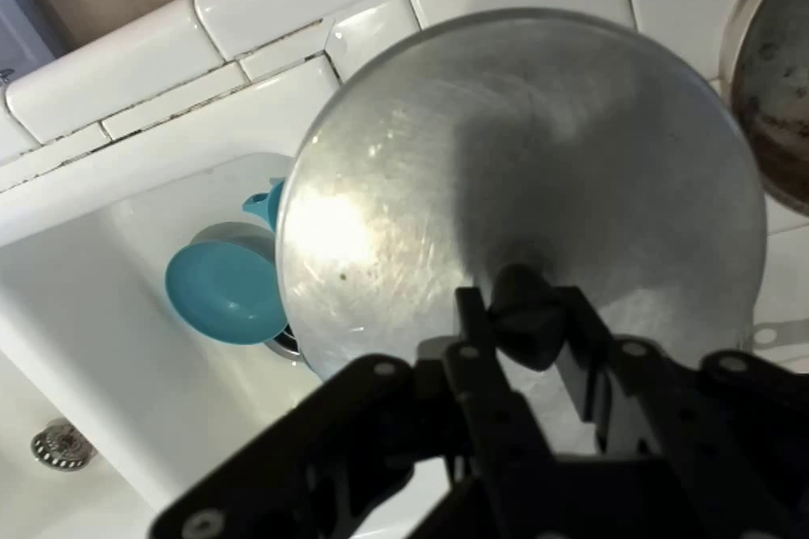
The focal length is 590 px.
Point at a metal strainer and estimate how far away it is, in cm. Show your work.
Pixel: (62, 446)
Opposite edges: (43, 430), (81, 468)
Span in the image = √((81 − 43)² + (468 − 430)²) = 54 px
Actual span ≈ 7.7 cm
Distance = focal length × actual span ÷ span in the image = 590 × 7.7 ÷ 54 = 84.1 cm
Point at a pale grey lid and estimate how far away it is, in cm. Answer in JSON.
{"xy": [517, 178], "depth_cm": 16.7}
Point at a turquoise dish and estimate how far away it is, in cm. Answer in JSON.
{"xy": [225, 292], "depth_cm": 66.5}
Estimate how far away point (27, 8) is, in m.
1.216
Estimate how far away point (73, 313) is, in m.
0.571
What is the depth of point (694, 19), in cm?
31.6
